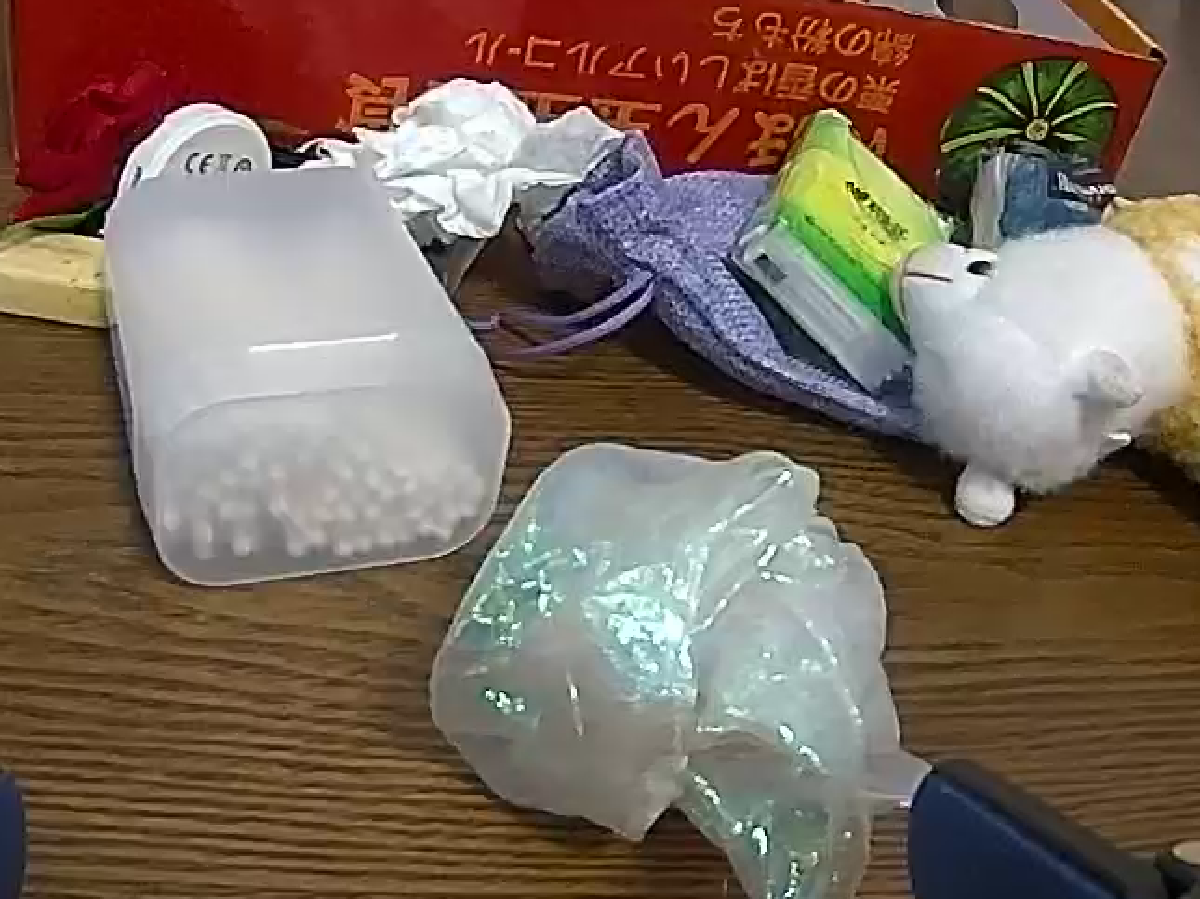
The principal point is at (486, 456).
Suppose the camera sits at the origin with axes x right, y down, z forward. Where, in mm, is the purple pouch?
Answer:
(42, -36, 295)
